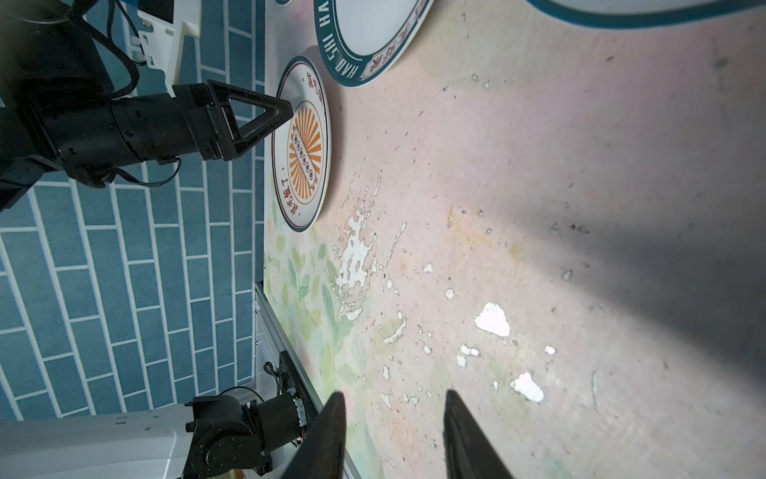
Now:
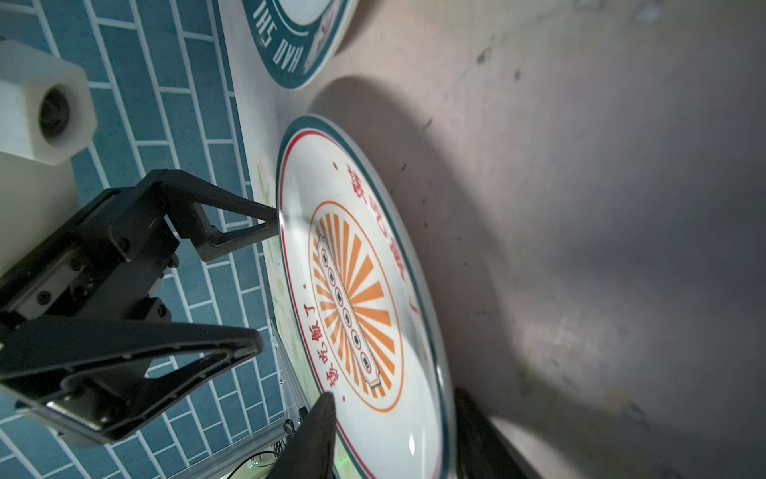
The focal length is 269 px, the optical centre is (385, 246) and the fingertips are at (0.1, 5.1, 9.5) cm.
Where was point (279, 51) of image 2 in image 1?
[339, 65]
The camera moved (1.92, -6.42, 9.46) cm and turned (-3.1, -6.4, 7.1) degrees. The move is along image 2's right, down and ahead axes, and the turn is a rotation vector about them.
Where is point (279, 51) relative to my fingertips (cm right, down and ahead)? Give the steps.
Match in image 1: (339, 65)
Lens distortion: small
Corrected for the turn = (339, 65) rotated by (3.1, 6.4, -7.1) degrees = (345, 52)
Parallax in x = 345 − 279 = 66 px
Pixels from centre = 345 − 385 = -40 px
Depth = (focal length × move right − pixels from centre × move ahead) / parallax = (269 × 1.92 − (-40) × 9.46) / 66 = (516.48 − (-378.4)) / 66 = 894.88 / 66 = 13.6 cm
Right of the camera ≈ -5.4 cm
Down from the camera ≈ -9.3 cm
Offset = (right, down, depth) − fingertips = (-5.4, -9.3, 13.6) − (0.1, 5.1, 9.5) = (-5.5, -14.4, 4.1) cm
Between the fingers? no
